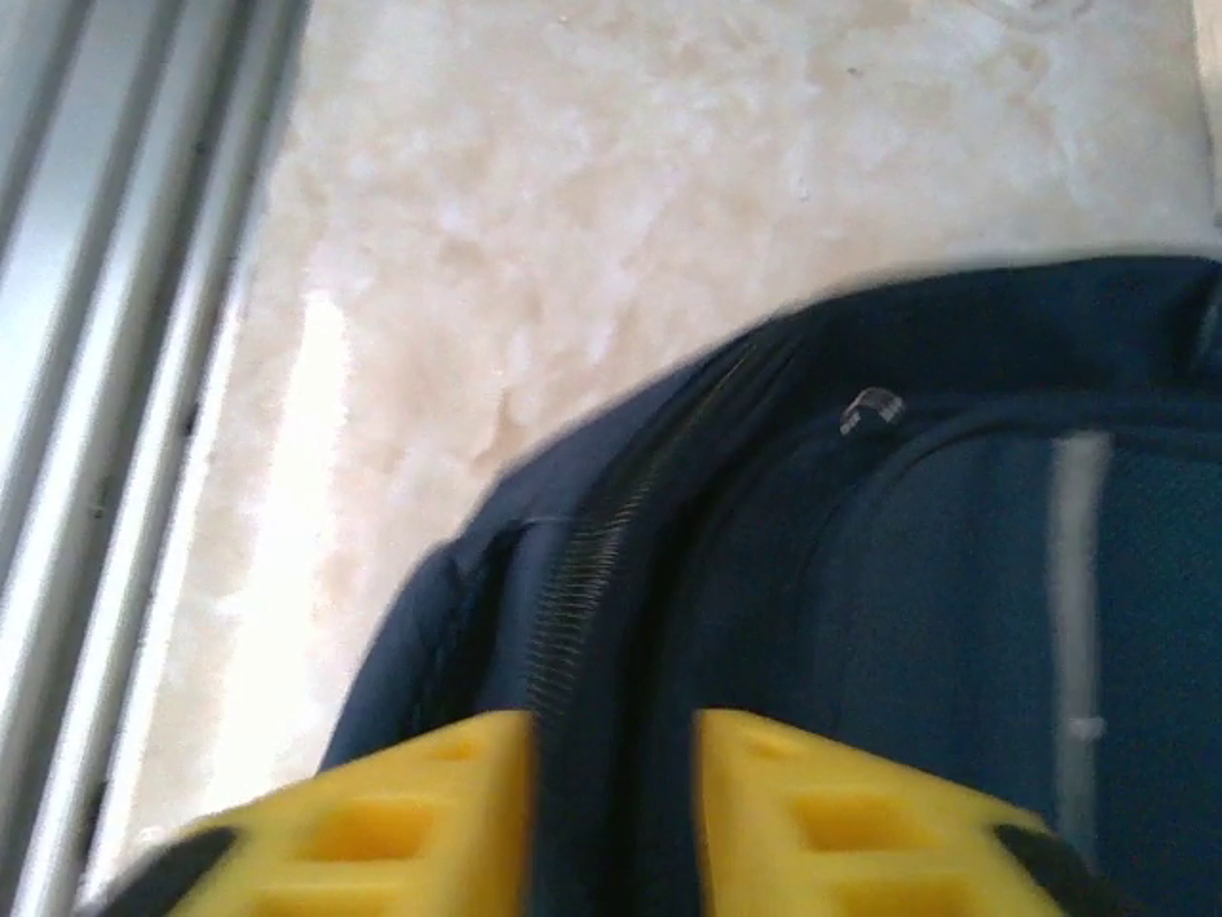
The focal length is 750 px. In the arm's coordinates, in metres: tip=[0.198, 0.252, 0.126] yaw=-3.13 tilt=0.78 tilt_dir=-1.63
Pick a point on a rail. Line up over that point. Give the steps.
Rail: pixel (96, 287)
Spot straight below the gripper: (583, 736)
Gap right in the image ≈ -0.150 m
Gap up in the image ≈ 0.131 m
Image right, in the arm's axes = (cos(yaw), sin(yaw)) = (cos(-3.13), sin(-3.13)) = (-1.000, -0.012)
Image up, in the arm's axes = (-sin(yaw), cos(yaw)) = (0.012, -1.000)
Move = gap right · image right + gap up · image up = -0.150 · (-1.000, -0.012) + 0.131 · (0.012, -1.000) = (0.152, -0.129) m
Goal = tip + move = (0.198, 0.252) + (0.152, -0.129) = (0.350, 0.123) m
Length of the move = √(0.152² + (-0.129)²) = 0.199 m
Lined up to begin with (within 0.02 m)? 0.199 ≥ 0.02, so no
